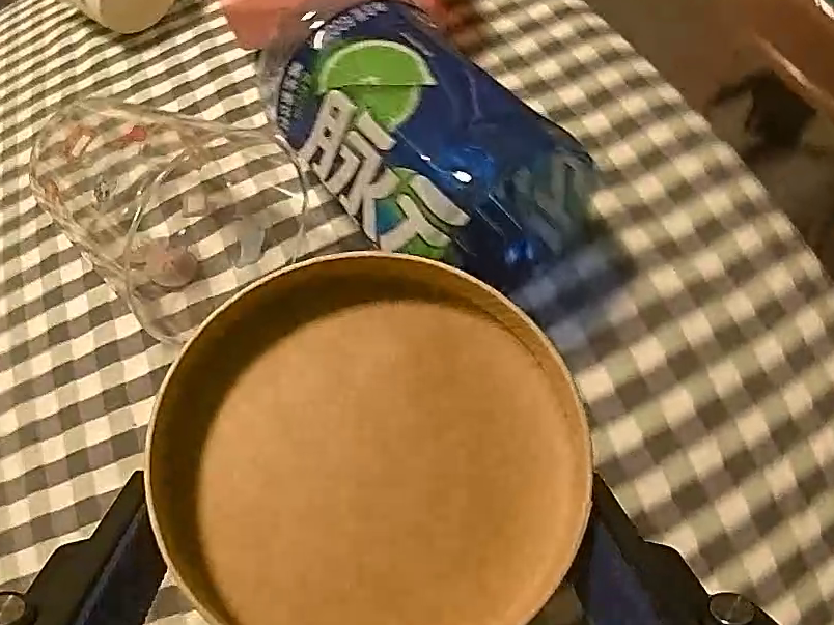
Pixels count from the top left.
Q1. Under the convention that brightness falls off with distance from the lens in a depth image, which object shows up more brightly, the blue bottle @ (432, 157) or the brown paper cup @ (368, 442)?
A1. The brown paper cup

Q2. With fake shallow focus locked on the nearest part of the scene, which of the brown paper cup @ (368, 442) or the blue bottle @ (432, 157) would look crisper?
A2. The brown paper cup

